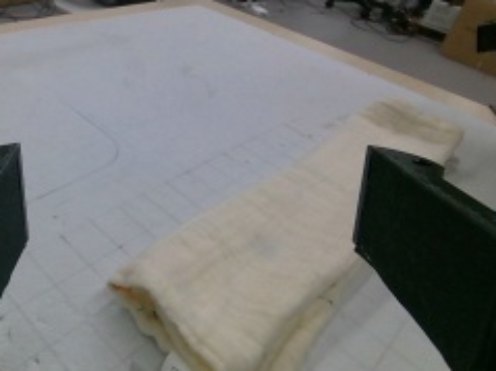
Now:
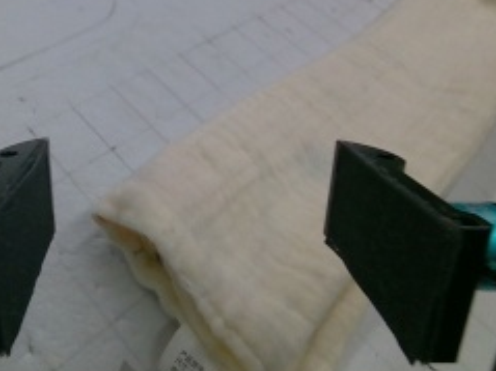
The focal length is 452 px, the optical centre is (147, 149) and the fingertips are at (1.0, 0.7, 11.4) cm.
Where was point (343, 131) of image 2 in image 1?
[284, 224]
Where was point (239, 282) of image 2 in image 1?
[209, 320]
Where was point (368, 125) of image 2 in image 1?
[302, 220]
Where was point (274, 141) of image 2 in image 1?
[233, 233]
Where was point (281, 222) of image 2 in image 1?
[239, 286]
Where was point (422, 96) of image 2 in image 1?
[342, 198]
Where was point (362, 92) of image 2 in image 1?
[297, 198]
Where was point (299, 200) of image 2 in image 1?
[253, 271]
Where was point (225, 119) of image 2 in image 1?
[197, 220]
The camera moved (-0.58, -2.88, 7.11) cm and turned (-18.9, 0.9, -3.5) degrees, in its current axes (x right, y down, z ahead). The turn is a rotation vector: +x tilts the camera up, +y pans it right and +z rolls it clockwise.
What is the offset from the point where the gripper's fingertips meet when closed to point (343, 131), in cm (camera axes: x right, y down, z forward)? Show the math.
In image 1: (284, 224)
Lens distortion: small
Corrected for the turn = (284, 224) rotated by (18.9, -0.9, 3.5) degrees = (276, 82)
Shift in x = 276 - 343 = -67 px
Pixels from centre = 276 - 147 = 129 px
Depth = (focal length × move right - pixels from centre × move ahead) / shift = (452 × (-0.58) - 129 × 7.11) / (-67) = (-262.16 - 917.19) / (-67) = -1179.35 / (-67) = 17.6 cm
Right of the camera = (x - centre x) × depth / focal length = (343 - 147) × 17.6 / 452 = 7.6 cm
Down from the camera = (y - centre y) × depth / focal length = (131 - 149) × 17.6 / 452 = -0.7 cm
Offset = (right, down, depth) - fingertips = (7.6, -0.7, 17.6) - (1.0, 0.7, 11.4) = (6.6, -1.4, 6.2) cm
Would closing now pinch that exact spot? no
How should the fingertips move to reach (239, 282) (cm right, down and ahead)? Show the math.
In image 1: (209, 320)
Lens distortion: small
Corrected for the turn = (209, 320) rotated by (18.9, -0.9, 3.5) degrees = (192, 166)
Shift in y = 166 - 282 = -116 px
Pixels from centre = 166 - 149 = 17 px
Depth = (focal length × move down - pixels from centre × move ahead) / shift = (452 × (-2.88) - 17 × 7.11) / (-116) = (-1301.76 - 120.87) / (-116) = -1422.63 / (-116) = 12.3 cm
Right of the camera = (x - centre x) × depth / focal length = (239 - 147) × 12.3 / 452 = 2.5 cm
Down from the camera = (y - centre y) × depth / focal length = (282 - 149) × 12.3 / 452 = 3.6 cm
Offset = (right, down, depth) - fingertips = (2.5, 3.6, 12.3) - (1.0, 0.7, 11.4) = (1.5, 2.9, 0.9) cm
Would closing now pinch that exact spot? no
